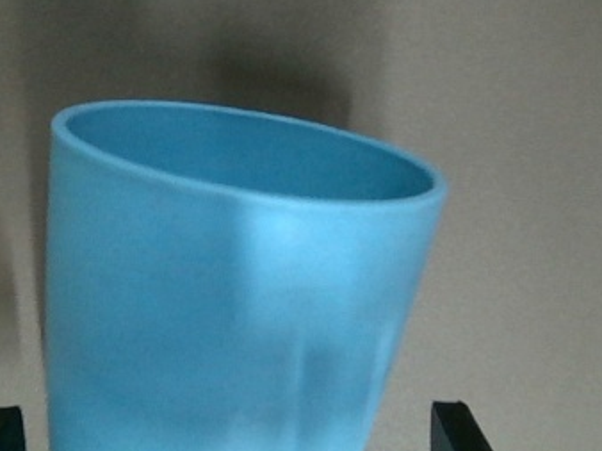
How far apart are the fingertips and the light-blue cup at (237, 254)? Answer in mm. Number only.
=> 72
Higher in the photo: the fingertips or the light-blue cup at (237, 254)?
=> the light-blue cup at (237, 254)
